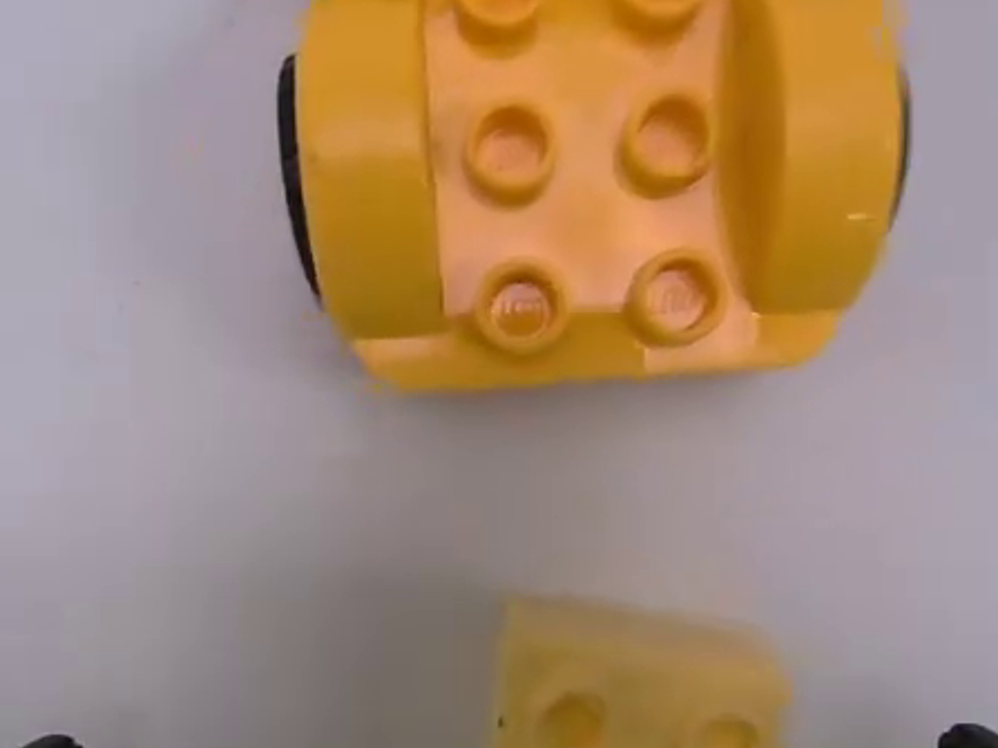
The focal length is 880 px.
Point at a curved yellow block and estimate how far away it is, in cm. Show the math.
Position in the image: (367, 186)
Edge pixels: (302, 169), (429, 159)
Size in the image = sqrt((429 - 302)^2 + (169 - 159)^2) = 127 px
Real size ≈ 1.1 cm
Distance = focal length * real size / size in the image = 880 * 1.1 / 127 = 7.6 cm
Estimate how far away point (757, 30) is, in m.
0.081
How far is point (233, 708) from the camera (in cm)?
11.2
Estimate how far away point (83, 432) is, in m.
0.109
